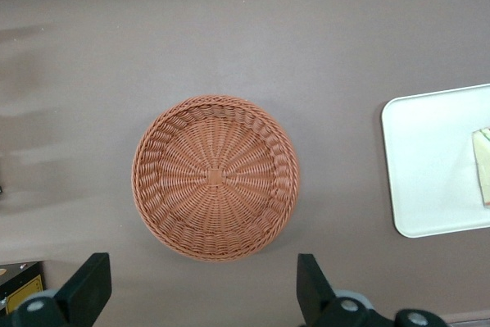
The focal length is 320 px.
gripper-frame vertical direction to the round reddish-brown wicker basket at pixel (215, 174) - down
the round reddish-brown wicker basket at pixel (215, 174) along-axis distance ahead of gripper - 17 in
